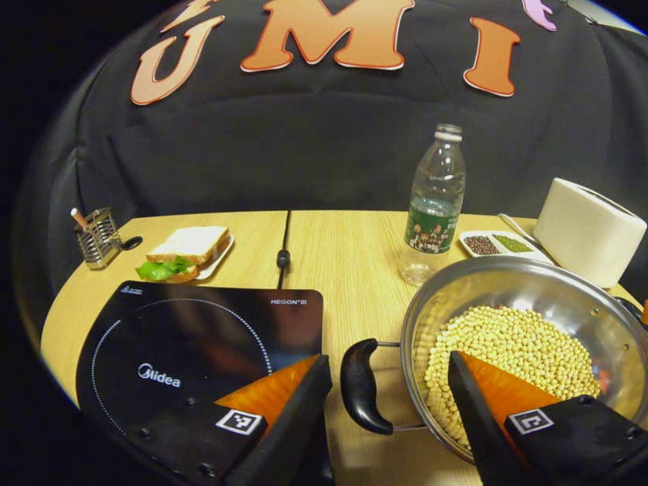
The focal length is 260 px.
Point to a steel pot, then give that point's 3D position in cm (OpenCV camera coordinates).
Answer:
(537, 273), at (21.7, 3.5, 18.7)

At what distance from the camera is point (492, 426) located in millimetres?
52

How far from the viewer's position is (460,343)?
0.181m

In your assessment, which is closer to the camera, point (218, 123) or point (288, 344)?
point (288, 344)

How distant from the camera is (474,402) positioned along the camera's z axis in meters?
0.073

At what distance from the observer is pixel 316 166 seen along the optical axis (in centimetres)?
52.2

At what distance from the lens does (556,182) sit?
0.976 ft

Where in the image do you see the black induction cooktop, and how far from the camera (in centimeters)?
(189, 341), 15.9 centimeters

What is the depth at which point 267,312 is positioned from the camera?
191 mm

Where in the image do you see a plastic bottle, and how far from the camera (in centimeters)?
(434, 205), 22.8 centimeters

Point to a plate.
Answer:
(216, 261)

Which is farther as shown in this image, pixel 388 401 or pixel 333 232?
pixel 333 232

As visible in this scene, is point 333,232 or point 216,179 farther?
point 216,179

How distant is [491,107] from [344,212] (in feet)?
1.503

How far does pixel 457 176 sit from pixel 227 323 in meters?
0.257

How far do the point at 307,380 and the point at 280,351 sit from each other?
0.160 ft

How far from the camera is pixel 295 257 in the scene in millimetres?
347

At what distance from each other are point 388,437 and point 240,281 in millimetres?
248

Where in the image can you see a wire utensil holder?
[96,237]

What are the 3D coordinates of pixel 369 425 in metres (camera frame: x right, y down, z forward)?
(0.014, 0.097, 0.087)

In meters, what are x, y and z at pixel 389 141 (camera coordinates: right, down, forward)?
(0.130, -0.252, 0.486)

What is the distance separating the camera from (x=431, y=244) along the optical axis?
0.815ft
